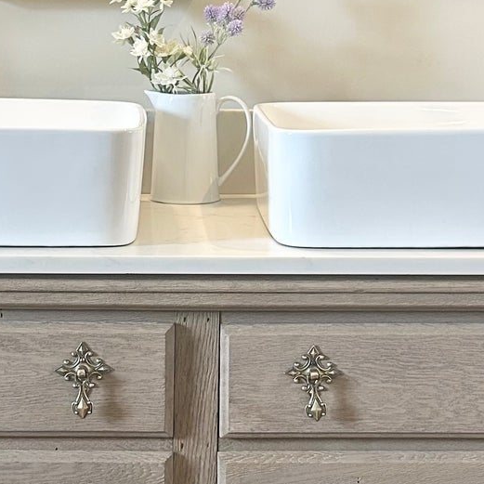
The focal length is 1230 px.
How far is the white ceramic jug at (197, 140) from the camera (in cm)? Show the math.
Edge pixels: (198, 93), (198, 204)
Physical span ≈ 15.2 cm
Span in the image = 204 − 93 = 111 px
Depth = focal length × physical span / span in the image = 1230 × 15.2 / 111 = 168.4 cm
